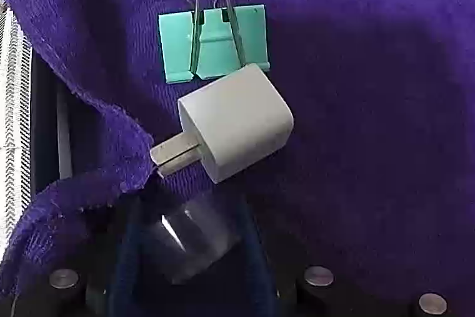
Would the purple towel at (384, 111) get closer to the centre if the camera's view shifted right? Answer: Yes
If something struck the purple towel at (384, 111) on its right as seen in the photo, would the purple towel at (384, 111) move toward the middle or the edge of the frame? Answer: The middle
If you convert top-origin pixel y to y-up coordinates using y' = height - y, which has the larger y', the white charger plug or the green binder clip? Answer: The green binder clip
